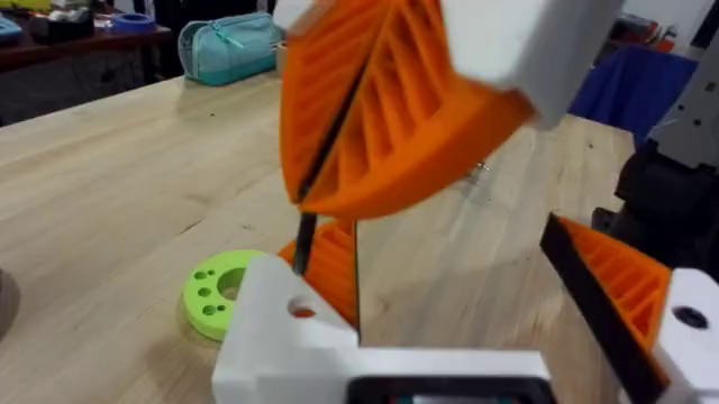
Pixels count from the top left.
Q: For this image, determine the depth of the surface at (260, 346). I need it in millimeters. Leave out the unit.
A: 109
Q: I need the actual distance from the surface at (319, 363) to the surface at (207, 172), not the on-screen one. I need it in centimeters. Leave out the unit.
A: 44.3
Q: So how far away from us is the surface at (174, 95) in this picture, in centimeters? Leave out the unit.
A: 66.5
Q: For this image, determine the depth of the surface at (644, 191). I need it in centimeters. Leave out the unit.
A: 37.3
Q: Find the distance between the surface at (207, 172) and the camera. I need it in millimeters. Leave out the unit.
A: 498
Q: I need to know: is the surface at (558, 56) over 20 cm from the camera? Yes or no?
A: no
